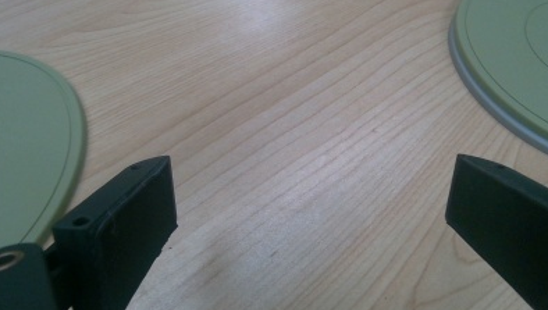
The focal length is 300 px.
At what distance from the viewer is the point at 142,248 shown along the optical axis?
0.239 feet

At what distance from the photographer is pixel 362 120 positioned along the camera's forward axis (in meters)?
0.158

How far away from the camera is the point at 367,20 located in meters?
0.195

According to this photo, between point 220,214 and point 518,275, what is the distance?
0.341 feet

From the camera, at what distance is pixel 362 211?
135 millimetres

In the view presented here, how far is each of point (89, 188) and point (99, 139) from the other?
2.7 centimetres

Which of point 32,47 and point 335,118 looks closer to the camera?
point 335,118

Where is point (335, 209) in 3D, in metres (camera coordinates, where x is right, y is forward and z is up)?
(0.028, 0.136, -0.024)

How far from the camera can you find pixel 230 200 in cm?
13.8

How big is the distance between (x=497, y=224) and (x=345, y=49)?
0.446 feet

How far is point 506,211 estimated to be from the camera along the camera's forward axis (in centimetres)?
7.1

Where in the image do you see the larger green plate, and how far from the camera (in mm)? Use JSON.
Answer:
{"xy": [519, 60], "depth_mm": 165}

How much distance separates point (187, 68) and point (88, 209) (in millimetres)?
129

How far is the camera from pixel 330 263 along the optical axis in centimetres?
12.5

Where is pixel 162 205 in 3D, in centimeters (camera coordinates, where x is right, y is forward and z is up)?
(-3.0, 8.1, -1.3)

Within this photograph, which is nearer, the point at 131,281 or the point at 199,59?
the point at 131,281

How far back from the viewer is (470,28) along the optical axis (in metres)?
0.179

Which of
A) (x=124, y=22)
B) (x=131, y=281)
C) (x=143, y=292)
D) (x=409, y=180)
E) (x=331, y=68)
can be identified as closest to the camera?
(x=131, y=281)
